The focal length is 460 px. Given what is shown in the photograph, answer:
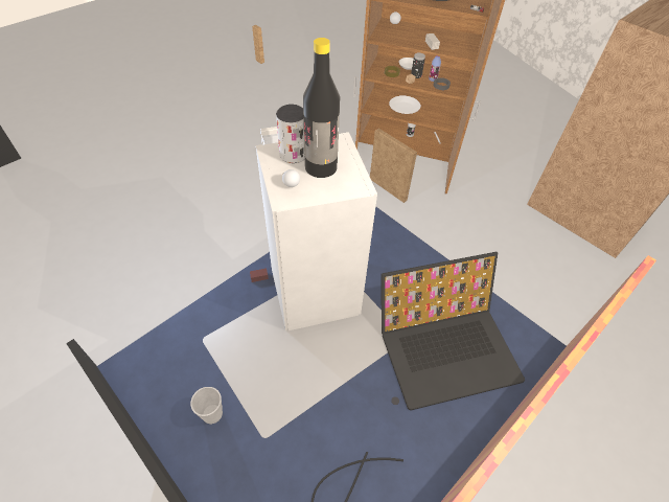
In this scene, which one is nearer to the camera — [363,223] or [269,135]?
[363,223]

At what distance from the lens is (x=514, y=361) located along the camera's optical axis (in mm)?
1332

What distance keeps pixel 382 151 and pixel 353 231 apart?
1777 millimetres

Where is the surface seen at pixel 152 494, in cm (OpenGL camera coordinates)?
(-72.5, -96.6, -182.7)

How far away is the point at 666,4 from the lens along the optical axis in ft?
6.99

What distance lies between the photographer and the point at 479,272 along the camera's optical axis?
1345 mm

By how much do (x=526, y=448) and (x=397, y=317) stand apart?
1105 millimetres

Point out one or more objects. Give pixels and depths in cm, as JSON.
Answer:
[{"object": "can", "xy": [291, 133], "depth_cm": 101.6}, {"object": "cup", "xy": [207, 405], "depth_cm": 122.9}, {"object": "laptop", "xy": [445, 332], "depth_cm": 138.5}, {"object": "bottle", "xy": [321, 115], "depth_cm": 92.9}]

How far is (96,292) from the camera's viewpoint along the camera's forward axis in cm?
241.5

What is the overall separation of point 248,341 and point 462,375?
627mm

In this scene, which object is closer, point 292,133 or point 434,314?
point 292,133

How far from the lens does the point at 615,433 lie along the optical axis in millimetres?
2028

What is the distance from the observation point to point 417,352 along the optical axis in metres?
1.34

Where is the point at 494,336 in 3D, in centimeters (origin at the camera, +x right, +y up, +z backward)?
(48.2, -25.6, -138.2)

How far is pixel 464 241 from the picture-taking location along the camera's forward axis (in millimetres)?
2709

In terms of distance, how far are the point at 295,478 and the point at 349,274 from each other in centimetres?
52.7

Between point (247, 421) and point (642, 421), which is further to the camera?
point (642, 421)

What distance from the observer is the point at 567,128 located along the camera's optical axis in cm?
245.3
